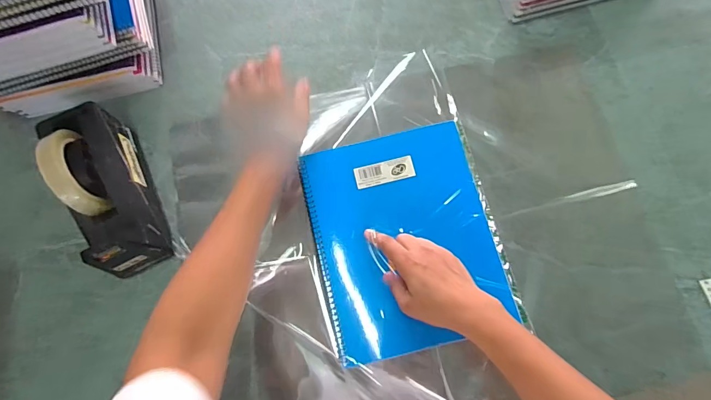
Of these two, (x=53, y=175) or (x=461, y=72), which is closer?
(x=53, y=175)

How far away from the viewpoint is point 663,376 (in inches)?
17.88

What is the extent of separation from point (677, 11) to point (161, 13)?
2.609ft

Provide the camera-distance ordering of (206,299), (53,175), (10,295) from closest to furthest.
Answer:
(206,299)
(53,175)
(10,295)

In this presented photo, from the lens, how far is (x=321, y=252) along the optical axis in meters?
0.456

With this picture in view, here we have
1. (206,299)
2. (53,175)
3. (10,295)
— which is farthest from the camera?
(10,295)

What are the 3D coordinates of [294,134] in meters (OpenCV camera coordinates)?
(-0.066, -0.070, 0.421)

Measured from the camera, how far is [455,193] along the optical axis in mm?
466

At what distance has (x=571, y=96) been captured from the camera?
547mm

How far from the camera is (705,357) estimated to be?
0.458 metres

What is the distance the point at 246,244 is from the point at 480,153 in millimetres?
330

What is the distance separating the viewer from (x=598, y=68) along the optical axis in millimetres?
564

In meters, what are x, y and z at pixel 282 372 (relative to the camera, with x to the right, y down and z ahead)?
(-0.106, 0.251, 0.570)

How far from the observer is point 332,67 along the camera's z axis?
1.914 ft

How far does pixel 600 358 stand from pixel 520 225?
173 mm

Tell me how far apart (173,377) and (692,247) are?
58.8cm

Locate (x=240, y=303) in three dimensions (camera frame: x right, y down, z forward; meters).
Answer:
(-0.108, 0.097, 0.367)

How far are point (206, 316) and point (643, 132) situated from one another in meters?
0.597

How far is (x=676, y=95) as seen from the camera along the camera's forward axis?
1.780ft

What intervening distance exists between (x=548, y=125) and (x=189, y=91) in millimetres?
524

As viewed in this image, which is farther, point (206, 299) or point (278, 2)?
point (278, 2)

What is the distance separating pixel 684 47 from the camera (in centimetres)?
56.2

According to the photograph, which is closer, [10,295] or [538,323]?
[538,323]
